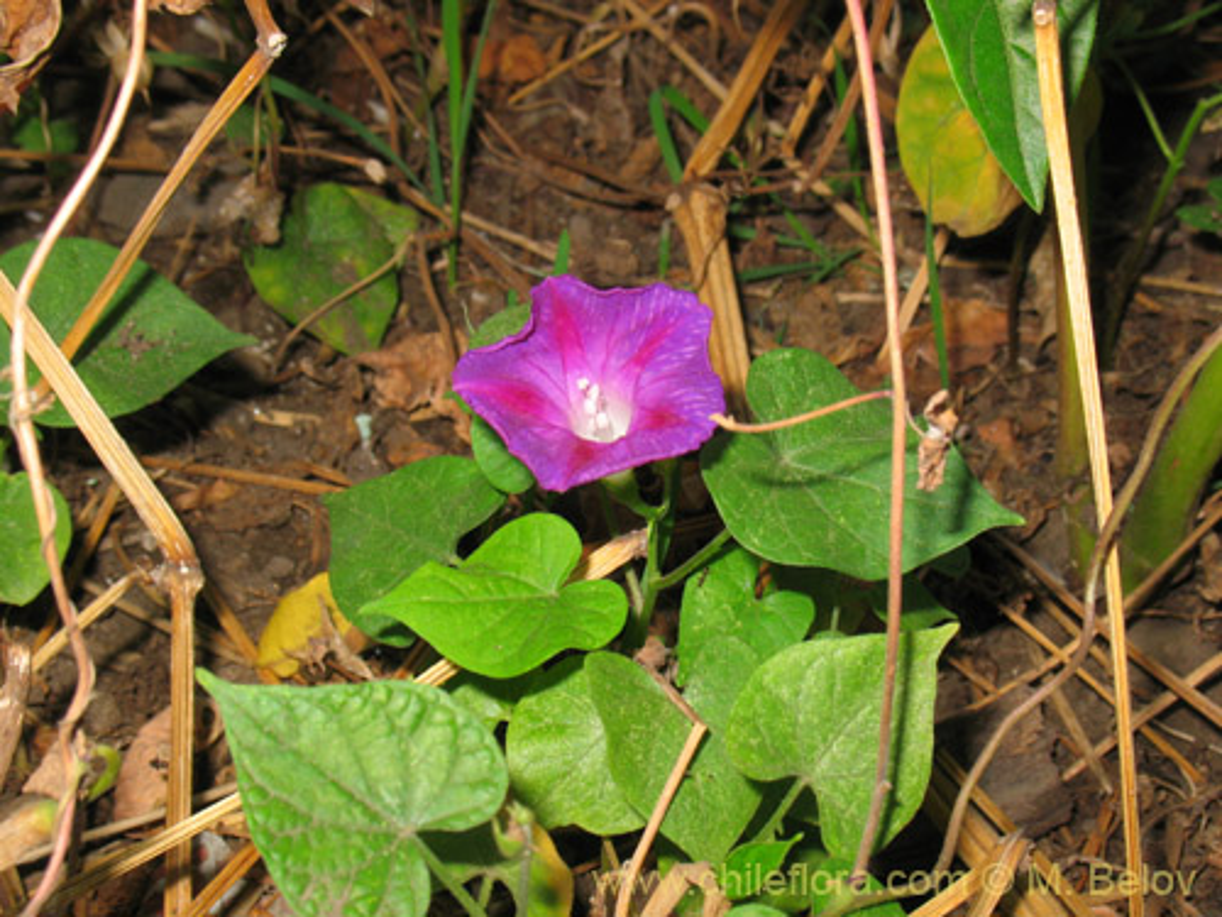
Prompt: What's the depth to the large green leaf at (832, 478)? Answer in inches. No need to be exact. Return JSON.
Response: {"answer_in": 15}

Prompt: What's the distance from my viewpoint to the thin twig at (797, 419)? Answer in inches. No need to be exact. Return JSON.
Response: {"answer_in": 14}

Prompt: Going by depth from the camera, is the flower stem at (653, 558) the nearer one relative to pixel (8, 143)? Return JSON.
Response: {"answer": true}

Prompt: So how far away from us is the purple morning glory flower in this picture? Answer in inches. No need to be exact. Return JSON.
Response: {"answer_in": 16}

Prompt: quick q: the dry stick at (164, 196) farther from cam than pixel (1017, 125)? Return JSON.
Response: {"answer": true}

